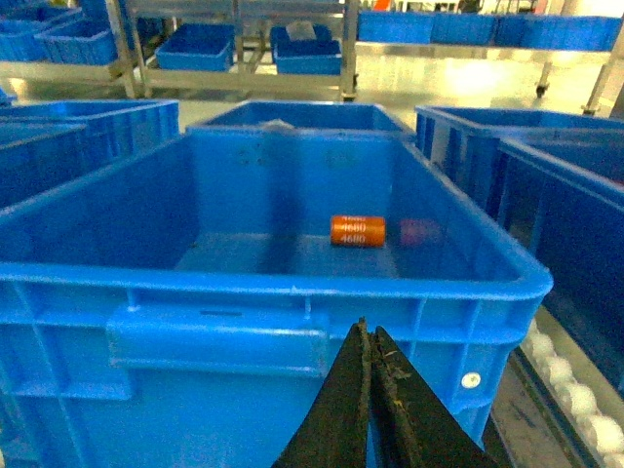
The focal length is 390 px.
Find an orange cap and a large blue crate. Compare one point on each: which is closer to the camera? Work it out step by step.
Orange cap: at (358, 231), depth ≈ 56.3 cm
Large blue crate: at (460, 136), depth ≈ 66.8 cm
Comparison: 56.3 < 66.8
Closer: orange cap
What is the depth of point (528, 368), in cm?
39.5
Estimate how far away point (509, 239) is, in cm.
23.4
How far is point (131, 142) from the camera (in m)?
0.776
